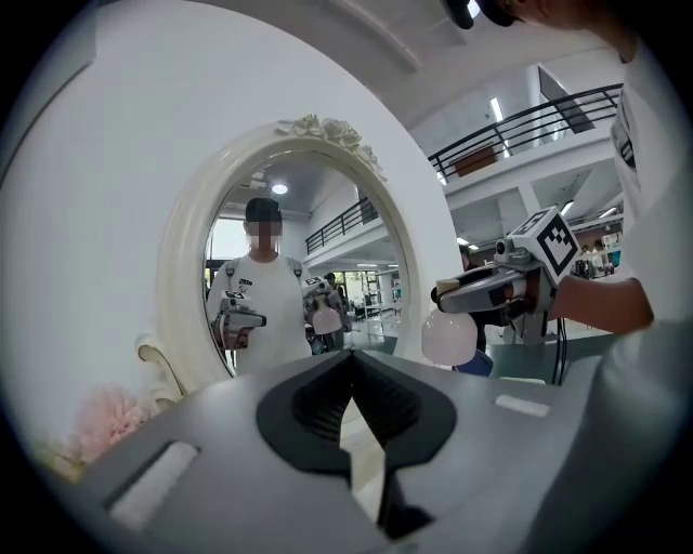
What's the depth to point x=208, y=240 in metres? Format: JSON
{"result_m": 0.158}
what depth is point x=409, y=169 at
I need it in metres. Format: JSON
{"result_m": 0.614}
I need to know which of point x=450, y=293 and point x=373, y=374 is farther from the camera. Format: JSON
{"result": "point x=450, y=293"}
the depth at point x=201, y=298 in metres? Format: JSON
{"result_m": 0.142}
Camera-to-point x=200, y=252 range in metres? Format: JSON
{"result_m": 0.145}
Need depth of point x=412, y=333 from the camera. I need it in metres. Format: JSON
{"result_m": 0.413}
